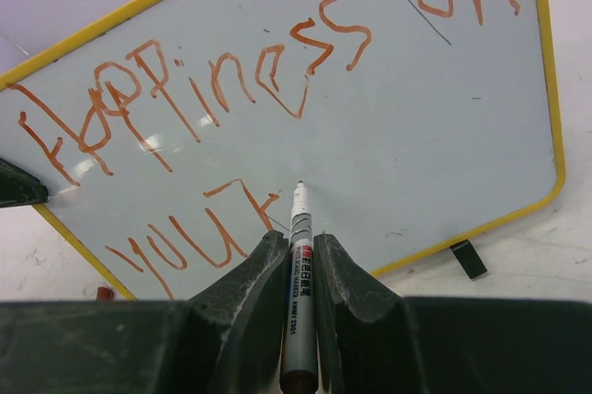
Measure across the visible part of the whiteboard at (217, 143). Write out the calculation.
Real size ~ 30.2 cm
Opposite edges: (16, 164), (556, 108)
Size in pixels = sqrt((556 - 16)**2 + (164 - 108)**2) = 543 px
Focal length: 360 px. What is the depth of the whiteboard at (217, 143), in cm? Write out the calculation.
Distance from the camera = focal length * real size / size in pixels = 360 * 30.2 / 543 = 20.0 cm
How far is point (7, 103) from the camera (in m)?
0.177
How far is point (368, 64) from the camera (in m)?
0.184
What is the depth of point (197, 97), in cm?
18.4
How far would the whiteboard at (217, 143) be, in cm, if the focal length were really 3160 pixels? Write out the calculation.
Distance from the camera = focal length * real size / size in pixels = 3160 * 30.2 / 543 = 175.7 cm
